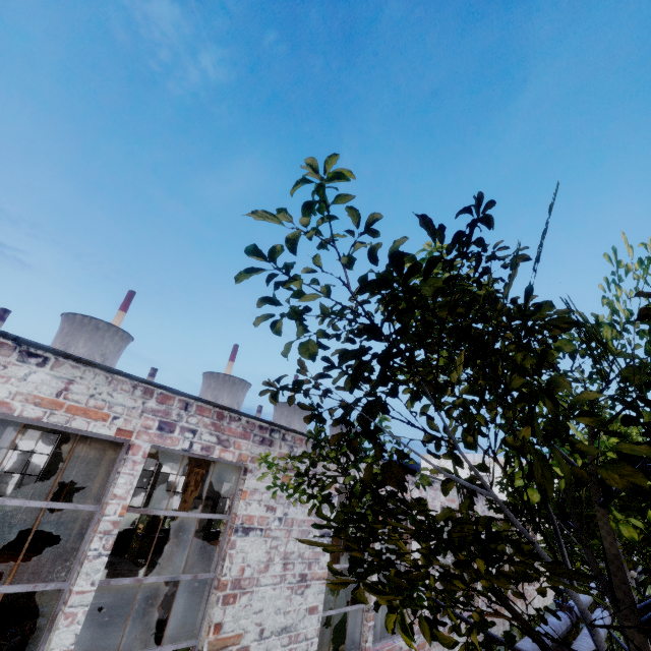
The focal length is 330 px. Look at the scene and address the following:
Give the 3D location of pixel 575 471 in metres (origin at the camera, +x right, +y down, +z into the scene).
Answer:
(1.74, 1.02, 2.27)

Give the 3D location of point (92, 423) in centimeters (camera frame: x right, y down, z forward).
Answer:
(-285, 120, 398)

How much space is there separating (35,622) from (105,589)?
7201 millimetres

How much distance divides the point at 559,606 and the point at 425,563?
56.6ft

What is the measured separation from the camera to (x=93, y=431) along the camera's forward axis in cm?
397

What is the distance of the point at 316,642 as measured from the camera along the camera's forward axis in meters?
6.05

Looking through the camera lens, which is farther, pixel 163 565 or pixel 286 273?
pixel 163 565

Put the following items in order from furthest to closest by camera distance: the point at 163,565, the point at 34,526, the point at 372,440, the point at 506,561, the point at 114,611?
the point at 34,526 > the point at 114,611 > the point at 163,565 > the point at 372,440 > the point at 506,561

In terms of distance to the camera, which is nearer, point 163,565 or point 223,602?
point 223,602

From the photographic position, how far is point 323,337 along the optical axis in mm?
2295

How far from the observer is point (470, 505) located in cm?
263

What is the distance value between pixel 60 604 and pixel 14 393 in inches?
94.2

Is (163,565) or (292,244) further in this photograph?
(163,565)

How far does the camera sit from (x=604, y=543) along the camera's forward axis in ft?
10.3

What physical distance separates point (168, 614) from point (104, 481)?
20.6 feet

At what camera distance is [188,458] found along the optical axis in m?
8.71

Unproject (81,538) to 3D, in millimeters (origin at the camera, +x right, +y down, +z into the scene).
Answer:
(-7981, 6982, 10664)

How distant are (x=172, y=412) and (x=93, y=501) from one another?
9.70m

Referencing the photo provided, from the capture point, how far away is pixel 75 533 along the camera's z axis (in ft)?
35.3

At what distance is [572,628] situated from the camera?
1278cm

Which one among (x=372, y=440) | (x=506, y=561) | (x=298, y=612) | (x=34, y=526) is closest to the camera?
(x=506, y=561)

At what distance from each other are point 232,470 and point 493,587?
19.9 ft

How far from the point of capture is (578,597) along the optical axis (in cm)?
224
